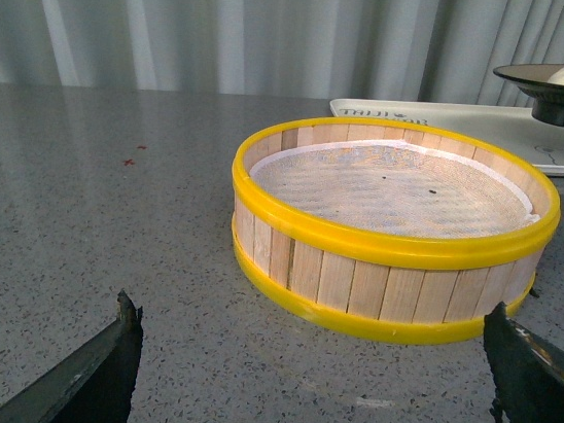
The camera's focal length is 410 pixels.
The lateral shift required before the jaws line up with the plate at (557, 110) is 10.4 in to the right.
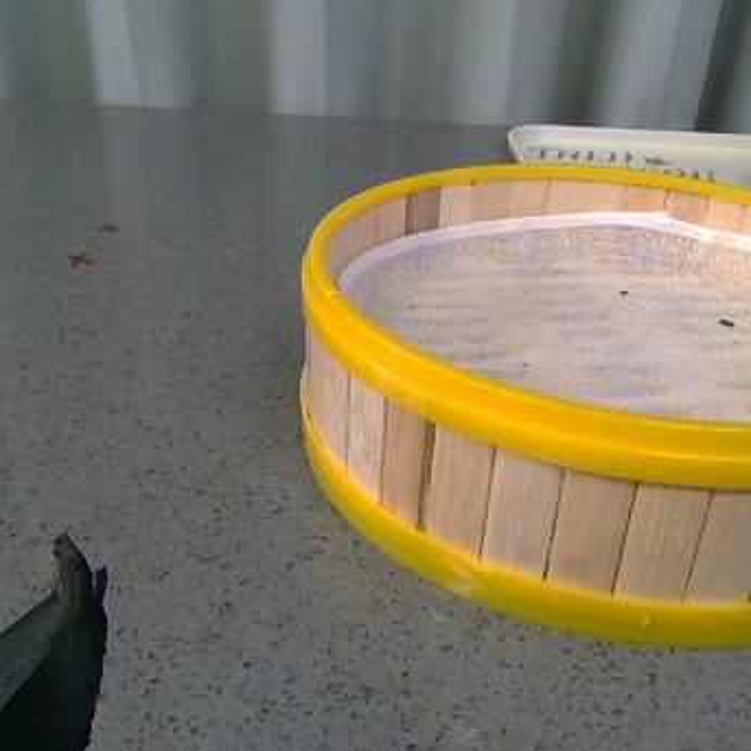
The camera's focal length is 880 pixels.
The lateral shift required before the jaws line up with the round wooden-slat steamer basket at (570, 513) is 1.5 in to the right.
